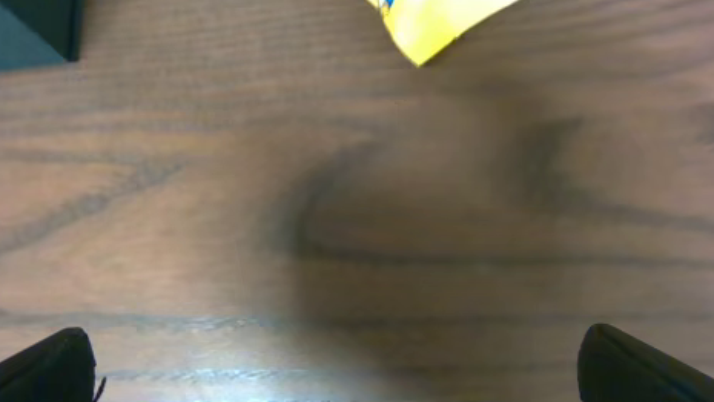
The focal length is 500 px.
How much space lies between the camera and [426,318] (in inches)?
7.26

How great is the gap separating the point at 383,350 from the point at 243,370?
5.1cm

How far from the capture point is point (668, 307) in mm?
183

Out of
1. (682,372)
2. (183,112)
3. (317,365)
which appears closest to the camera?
(682,372)

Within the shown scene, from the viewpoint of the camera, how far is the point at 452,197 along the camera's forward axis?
0.636 feet

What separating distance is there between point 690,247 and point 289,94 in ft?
0.53

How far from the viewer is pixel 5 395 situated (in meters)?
0.07

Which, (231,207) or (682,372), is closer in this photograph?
(682,372)

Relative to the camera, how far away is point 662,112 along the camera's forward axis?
20.0cm

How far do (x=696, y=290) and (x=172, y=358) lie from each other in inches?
7.50

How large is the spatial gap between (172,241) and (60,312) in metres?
0.05

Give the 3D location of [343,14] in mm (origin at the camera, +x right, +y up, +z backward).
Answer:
(-6, 80, -212)

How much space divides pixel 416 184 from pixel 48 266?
0.488ft

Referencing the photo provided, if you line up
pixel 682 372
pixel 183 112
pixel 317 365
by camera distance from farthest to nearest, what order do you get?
pixel 183 112 > pixel 317 365 > pixel 682 372

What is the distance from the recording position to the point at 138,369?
0.596ft

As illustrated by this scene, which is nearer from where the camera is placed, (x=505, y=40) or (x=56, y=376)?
(x=56, y=376)

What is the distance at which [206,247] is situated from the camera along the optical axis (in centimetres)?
19.1

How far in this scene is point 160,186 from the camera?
19.7 centimetres

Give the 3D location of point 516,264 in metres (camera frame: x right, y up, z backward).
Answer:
(0.059, -0.023, -0.188)

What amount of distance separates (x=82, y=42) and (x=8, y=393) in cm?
18.4

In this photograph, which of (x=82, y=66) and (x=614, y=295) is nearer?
(x=614, y=295)

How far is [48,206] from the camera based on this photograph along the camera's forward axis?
0.643ft

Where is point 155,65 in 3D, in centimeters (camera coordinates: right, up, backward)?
(-8.7, 5.9, -20.9)
